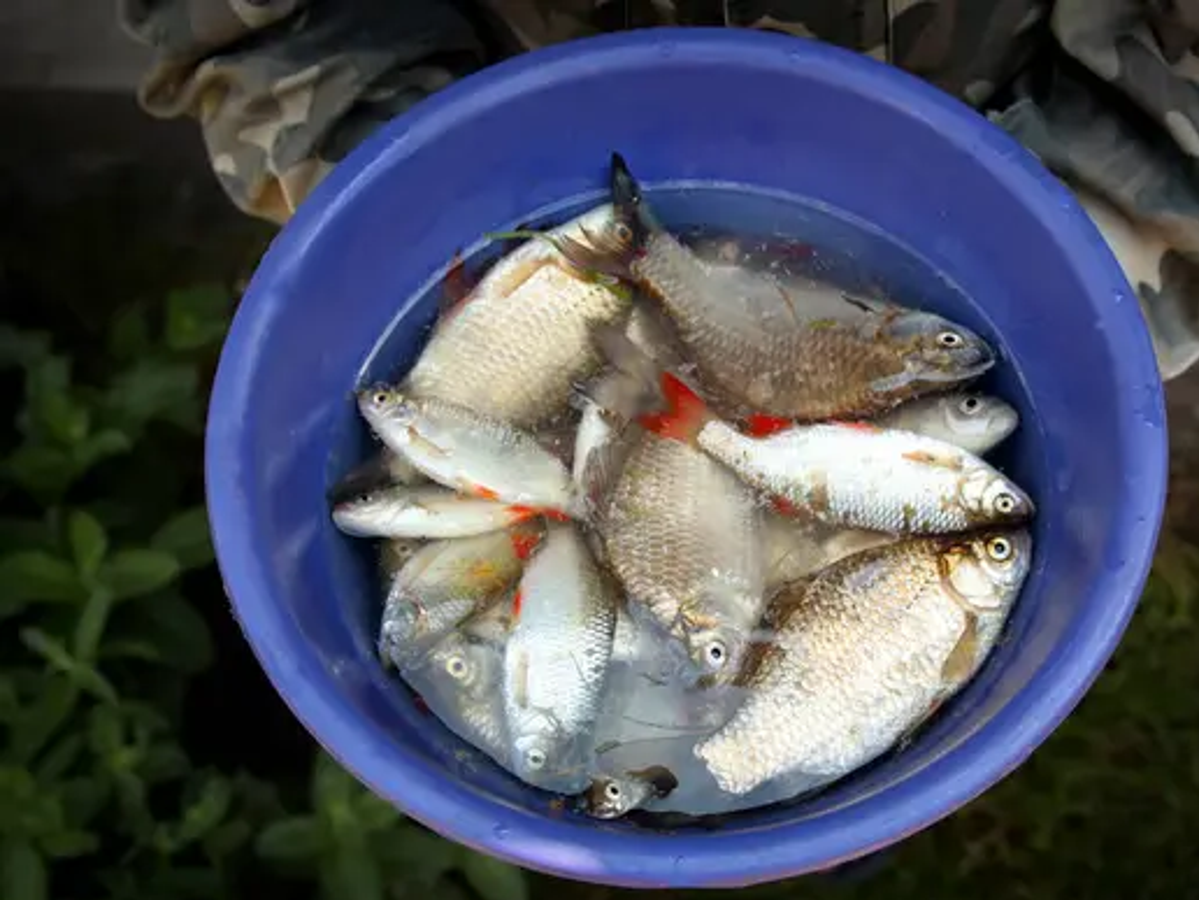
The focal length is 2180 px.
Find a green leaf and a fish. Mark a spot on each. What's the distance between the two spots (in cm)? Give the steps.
Green leaf: at (68, 663), depth ≈ 92.6 cm
Fish: at (772, 350), depth ≈ 86.0 cm
Gap across the image ≈ 32.4 cm
Depth gap = 92.6 - 86.0 = 6.6 cm
Distance = √(gap across the image² + depth gap²) = √(32.4² + 6.6²) = 33.1 cm
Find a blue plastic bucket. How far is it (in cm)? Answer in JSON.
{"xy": [737, 143], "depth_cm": 85.0}
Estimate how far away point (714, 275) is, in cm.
86.9
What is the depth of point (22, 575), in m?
0.951
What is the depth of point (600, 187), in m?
0.865
